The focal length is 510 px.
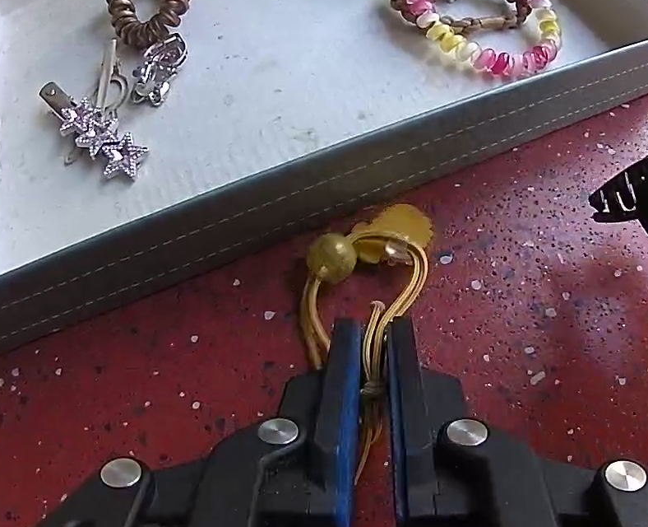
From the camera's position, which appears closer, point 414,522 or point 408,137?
point 414,522

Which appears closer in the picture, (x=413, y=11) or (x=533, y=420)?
(x=533, y=420)

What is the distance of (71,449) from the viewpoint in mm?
126

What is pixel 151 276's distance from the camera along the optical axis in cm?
13.6

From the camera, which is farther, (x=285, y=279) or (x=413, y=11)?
(x=413, y=11)

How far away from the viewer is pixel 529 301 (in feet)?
0.458

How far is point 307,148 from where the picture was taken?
16.4 cm

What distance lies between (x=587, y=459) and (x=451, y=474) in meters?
0.069

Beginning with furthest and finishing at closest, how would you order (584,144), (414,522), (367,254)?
1. (584,144)
2. (367,254)
3. (414,522)

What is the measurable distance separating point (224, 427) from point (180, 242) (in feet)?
0.162

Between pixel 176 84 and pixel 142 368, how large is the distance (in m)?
0.107

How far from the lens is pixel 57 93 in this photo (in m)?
0.170

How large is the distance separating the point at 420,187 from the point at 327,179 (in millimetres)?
41

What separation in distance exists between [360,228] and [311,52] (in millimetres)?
82

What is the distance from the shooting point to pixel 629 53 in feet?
0.458

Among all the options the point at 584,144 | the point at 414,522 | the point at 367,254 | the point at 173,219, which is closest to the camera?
the point at 414,522

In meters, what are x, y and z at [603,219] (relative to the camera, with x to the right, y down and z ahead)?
(0.078, -0.011, 0.127)

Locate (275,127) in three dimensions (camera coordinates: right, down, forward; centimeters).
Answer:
(-1.7, -4.6, 16.8)

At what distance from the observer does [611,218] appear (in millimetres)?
125

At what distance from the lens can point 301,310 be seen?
14.1cm

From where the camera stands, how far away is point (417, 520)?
68 millimetres

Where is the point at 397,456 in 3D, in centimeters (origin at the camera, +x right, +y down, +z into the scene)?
(1.1, 3.2, 7.9)

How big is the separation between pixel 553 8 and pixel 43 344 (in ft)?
0.814
